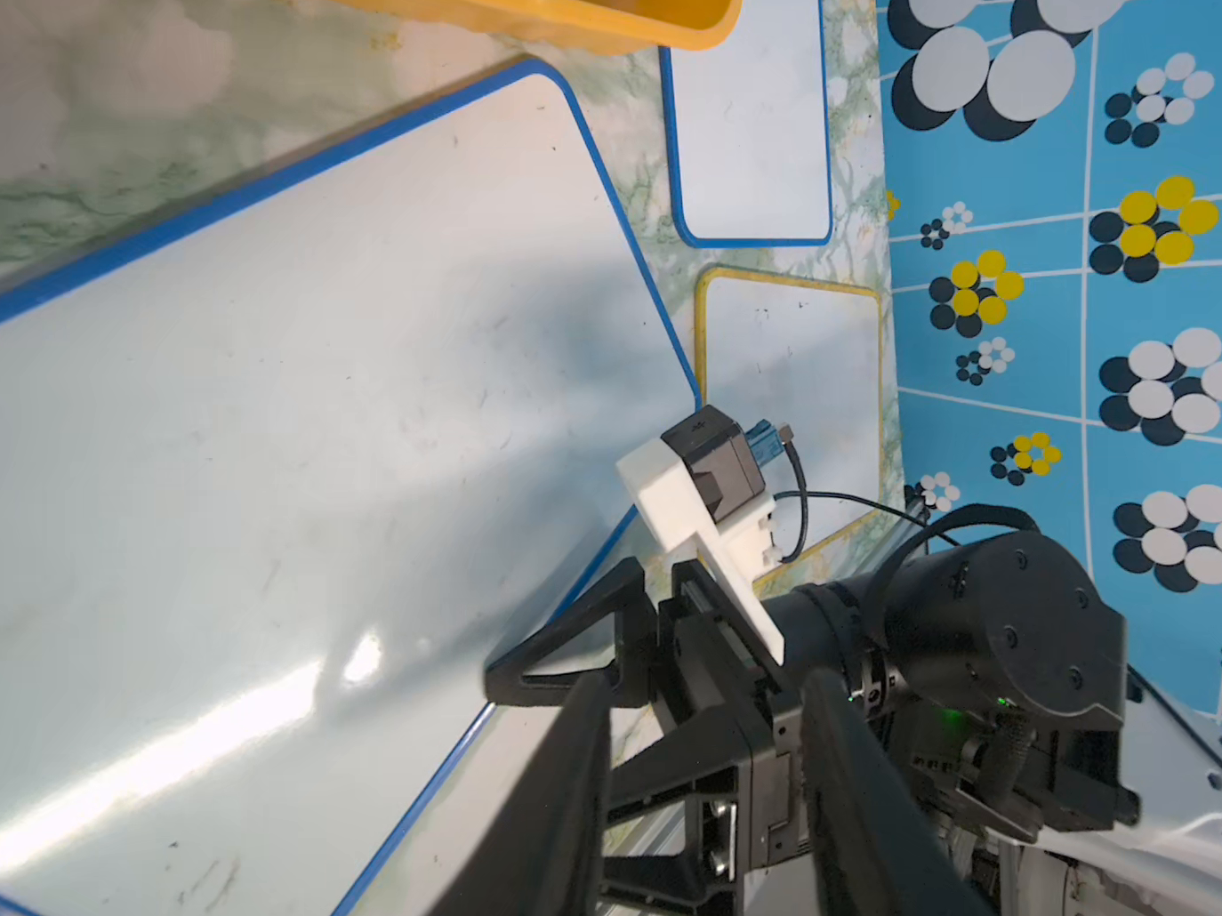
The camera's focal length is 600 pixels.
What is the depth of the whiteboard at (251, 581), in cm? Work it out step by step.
Real size ≈ 22.6 cm
Edges: (105, 251), (373, 857)
Size in pixels = √((373 - 105)² + (857 - 251)²) = 663 px
Distance = focal length × real size / size in pixels = 600 × 22.6 / 663 = 20.5 cm
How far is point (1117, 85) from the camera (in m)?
0.553
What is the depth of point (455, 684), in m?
0.263
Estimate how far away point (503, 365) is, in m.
0.281
